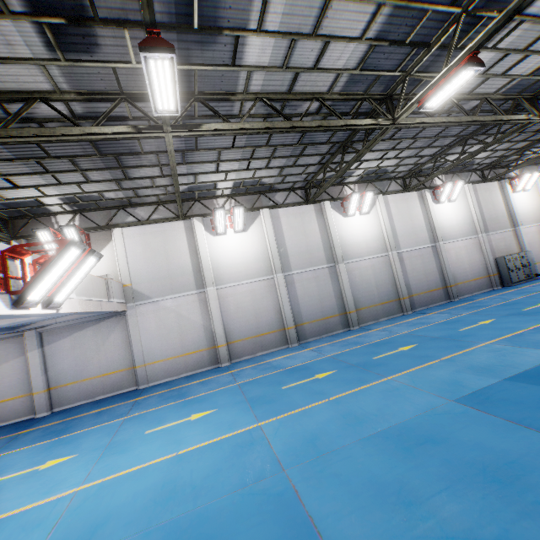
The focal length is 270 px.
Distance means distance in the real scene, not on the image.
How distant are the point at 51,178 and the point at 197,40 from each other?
802cm

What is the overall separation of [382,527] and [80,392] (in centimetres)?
1387

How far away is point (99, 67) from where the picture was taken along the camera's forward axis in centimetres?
635

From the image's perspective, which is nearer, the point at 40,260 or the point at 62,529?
the point at 62,529

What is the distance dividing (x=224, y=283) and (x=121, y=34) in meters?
10.7

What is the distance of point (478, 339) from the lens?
9.62 metres

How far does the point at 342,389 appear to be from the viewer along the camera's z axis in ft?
25.9

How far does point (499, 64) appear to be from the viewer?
929 cm

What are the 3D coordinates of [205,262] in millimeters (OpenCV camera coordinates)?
(-3431, -381, 14352)

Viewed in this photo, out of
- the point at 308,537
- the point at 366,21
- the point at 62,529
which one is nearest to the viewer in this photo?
the point at 308,537

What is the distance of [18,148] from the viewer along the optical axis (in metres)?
8.38

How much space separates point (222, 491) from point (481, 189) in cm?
2550

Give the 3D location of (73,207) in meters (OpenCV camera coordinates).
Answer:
(-9.50, -3.00, 13.07)

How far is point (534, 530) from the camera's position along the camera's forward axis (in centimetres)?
300

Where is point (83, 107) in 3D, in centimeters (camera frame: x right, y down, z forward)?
(-510, -443, 737)

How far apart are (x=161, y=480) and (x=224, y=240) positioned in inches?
444

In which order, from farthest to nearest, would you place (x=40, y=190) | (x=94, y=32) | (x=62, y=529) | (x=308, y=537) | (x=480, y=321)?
(x=480, y=321), (x=40, y=190), (x=94, y=32), (x=62, y=529), (x=308, y=537)

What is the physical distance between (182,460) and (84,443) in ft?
13.8

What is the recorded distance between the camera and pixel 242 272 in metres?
15.0

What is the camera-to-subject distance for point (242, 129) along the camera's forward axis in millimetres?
7895

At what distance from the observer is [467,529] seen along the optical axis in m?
3.17

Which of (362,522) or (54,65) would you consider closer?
(362,522)

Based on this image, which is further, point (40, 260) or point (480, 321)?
point (480, 321)
